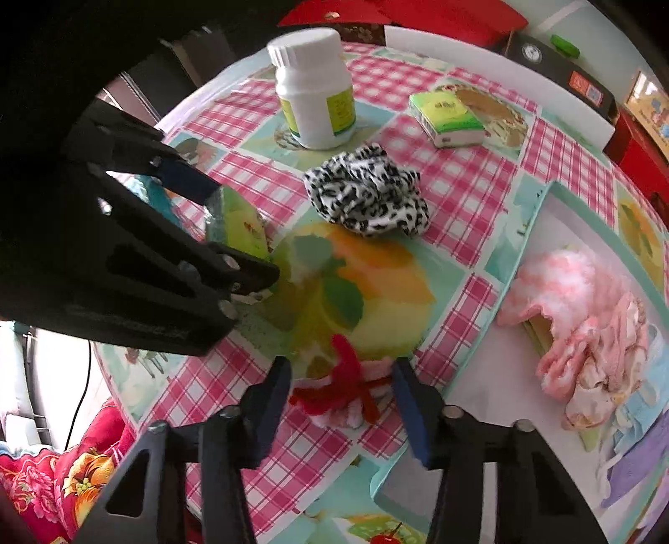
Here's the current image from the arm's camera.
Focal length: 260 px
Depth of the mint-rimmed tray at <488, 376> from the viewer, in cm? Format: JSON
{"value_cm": 12.0}
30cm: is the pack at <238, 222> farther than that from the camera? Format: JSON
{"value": false}
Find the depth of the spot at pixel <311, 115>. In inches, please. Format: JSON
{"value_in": 6.0}
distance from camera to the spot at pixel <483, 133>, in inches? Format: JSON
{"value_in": 6.2}
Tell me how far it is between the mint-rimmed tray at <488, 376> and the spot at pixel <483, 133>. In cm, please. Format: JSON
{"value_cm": 18.7}
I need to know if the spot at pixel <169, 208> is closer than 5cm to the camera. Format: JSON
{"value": false}
